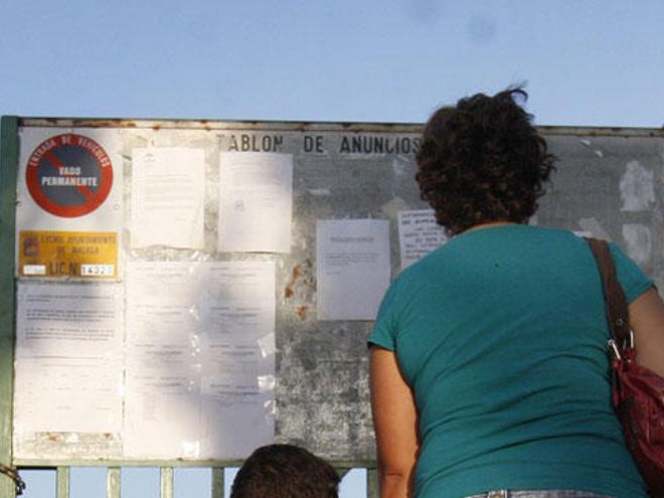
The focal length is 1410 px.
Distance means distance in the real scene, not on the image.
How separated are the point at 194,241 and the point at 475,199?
8.09 feet

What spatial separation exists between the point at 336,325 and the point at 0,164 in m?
1.32

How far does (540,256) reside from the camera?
102 inches

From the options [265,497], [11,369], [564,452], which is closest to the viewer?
[564,452]

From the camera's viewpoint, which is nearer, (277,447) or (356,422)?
(277,447)

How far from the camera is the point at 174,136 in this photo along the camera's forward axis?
5.12m

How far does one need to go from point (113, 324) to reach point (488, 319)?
2.69 metres

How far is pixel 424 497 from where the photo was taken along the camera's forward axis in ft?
8.30

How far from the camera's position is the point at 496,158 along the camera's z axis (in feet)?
9.05

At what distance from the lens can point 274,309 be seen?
5.04 m

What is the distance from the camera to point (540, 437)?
8.05 ft

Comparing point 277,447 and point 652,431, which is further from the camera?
point 277,447

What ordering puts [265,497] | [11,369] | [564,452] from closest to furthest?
[564,452] → [265,497] → [11,369]

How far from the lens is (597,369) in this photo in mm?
2567

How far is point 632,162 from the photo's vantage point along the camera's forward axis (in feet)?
17.3

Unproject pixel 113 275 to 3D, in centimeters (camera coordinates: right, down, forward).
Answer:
(-78, 9, 503)

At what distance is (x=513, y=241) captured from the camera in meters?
2.62

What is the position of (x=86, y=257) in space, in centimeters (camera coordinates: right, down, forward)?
(-87, 3, 503)

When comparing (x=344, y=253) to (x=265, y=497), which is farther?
(x=344, y=253)

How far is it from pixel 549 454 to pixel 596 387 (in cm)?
17

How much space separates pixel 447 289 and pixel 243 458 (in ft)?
8.28

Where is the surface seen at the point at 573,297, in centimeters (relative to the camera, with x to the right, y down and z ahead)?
(44, 9, 256)

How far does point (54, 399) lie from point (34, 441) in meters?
0.16
